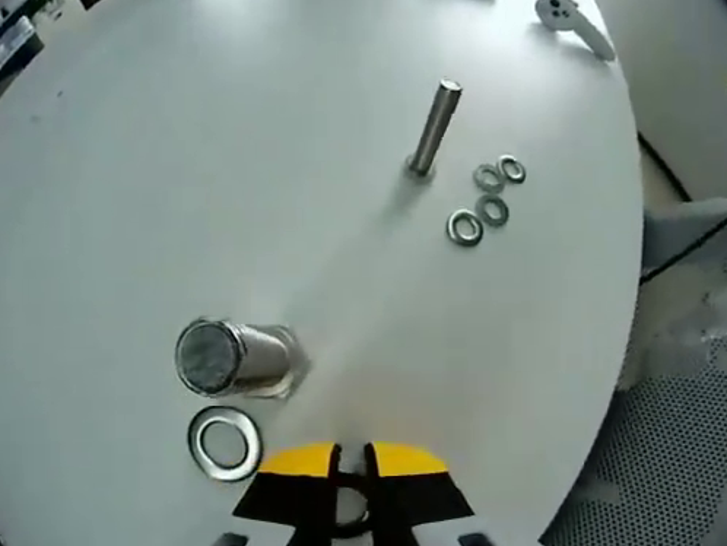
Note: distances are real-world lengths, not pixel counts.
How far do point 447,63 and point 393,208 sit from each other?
15.3 centimetres

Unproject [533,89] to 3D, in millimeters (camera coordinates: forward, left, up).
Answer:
(205, -148, 163)

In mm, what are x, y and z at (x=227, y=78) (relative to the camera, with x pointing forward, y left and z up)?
(179, 97, 147)

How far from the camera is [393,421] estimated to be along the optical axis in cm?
12.4

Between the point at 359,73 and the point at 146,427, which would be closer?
the point at 146,427

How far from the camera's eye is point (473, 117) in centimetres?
18.1

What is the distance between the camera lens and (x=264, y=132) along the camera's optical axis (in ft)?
0.536

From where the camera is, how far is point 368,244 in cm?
14.7

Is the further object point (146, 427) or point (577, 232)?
point (577, 232)

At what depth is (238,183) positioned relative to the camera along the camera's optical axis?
0.498ft

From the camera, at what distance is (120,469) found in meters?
0.101

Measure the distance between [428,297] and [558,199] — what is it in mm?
117

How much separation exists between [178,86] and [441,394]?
10.74 inches

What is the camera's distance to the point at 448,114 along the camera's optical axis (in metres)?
0.108

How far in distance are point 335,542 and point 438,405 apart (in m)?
0.084

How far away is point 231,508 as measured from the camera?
0.104m

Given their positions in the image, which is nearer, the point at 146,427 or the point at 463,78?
the point at 146,427
